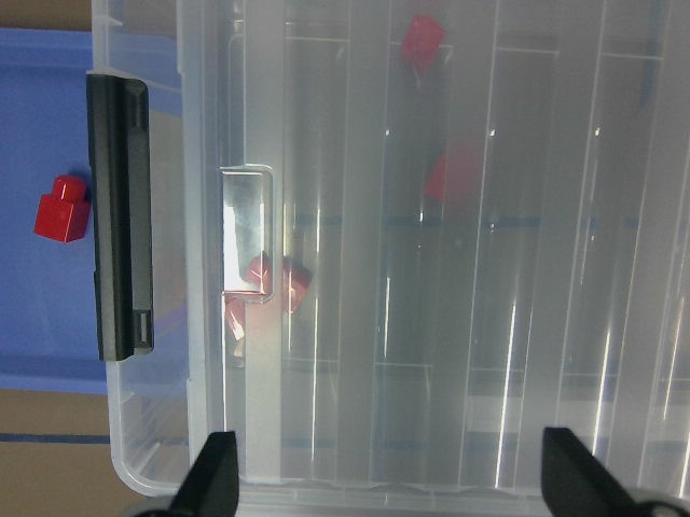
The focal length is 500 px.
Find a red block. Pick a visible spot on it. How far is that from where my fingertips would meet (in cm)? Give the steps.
Where the fingertips would meet: pixel (386, 439), depth ≈ 16.0 cm
Red block: pixel (63, 209), depth ≈ 45.7 cm
Ahead = object depth - fingertip depth = 45.7 - 16.0 = 29.7 cm
Right of the fingertips ≈ -27.3 cm
Down from the fingertips ≈ -10.4 cm
Total distance = √(ahead² + right² + down²) = √(29.7² + (-27.3)² + (-10.4)²) = 41.7 cm
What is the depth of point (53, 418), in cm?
52.1
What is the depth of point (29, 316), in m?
0.498
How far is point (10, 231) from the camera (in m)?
0.483
